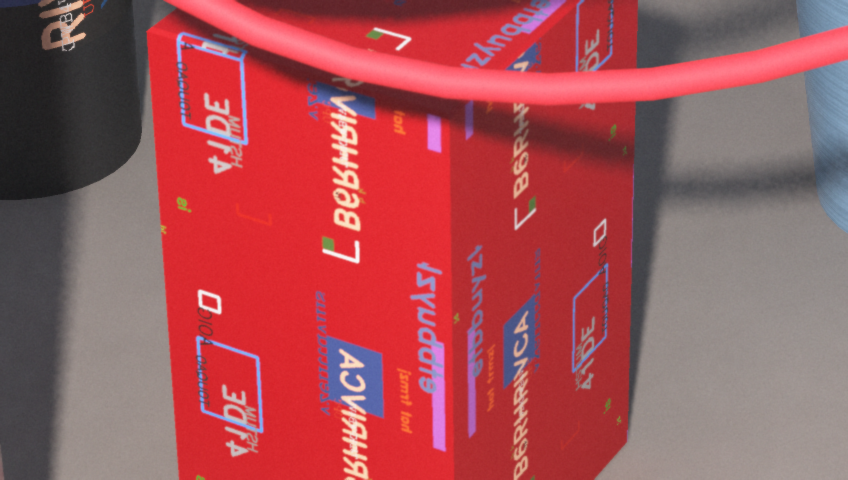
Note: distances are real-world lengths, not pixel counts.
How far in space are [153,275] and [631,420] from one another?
0.127 meters

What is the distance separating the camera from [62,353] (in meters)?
0.757

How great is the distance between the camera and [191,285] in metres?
0.659

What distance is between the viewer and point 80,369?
75.2 centimetres

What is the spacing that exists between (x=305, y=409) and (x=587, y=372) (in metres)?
0.068

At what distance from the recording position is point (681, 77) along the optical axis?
52.1 cm

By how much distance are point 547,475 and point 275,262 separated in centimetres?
8.5

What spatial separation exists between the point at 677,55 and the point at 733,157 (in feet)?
0.173

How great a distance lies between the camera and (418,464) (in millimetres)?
651

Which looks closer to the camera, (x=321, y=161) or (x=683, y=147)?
(x=321, y=161)

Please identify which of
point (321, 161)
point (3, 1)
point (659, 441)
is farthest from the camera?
point (3, 1)

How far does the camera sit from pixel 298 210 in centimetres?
63.3

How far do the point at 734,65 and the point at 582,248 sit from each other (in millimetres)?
157

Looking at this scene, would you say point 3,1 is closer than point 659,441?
No

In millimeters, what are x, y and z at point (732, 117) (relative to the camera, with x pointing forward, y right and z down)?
(840, 80, -32)

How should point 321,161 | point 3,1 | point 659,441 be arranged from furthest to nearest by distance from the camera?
point 3,1 → point 659,441 → point 321,161

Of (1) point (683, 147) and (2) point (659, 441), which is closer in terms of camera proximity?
(2) point (659, 441)

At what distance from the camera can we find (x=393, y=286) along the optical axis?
2.066 feet

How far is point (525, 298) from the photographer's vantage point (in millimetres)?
654

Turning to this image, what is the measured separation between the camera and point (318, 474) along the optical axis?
667mm

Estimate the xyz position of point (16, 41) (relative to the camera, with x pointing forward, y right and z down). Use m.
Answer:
(0.788, -0.099, -0.048)

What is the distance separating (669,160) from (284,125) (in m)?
0.219

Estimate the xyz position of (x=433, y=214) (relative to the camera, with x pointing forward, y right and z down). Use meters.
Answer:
(0.615, 0.002, -0.005)
